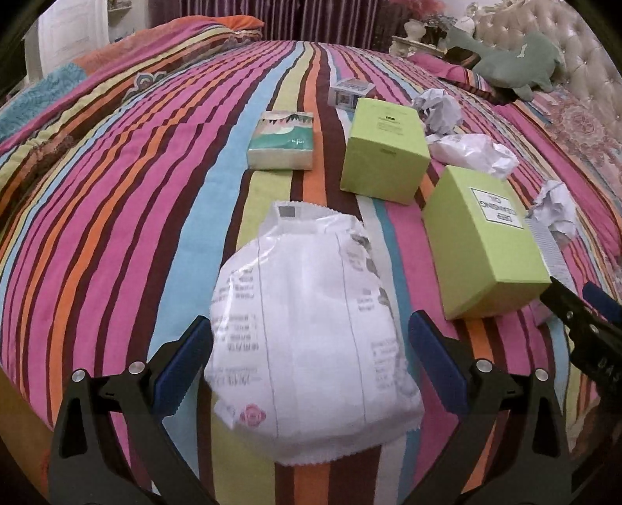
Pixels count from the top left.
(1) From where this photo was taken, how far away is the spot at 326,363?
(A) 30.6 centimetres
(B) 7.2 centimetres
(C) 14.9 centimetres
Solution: B
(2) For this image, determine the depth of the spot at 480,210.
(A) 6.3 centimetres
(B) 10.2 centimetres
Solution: B
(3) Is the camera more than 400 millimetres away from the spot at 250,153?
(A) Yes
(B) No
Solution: B
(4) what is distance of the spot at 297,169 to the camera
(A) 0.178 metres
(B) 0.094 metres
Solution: A
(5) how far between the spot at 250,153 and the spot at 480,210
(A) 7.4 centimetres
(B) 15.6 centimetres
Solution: B
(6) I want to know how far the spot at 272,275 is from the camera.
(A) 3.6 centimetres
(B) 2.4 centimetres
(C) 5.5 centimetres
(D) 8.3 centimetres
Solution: D
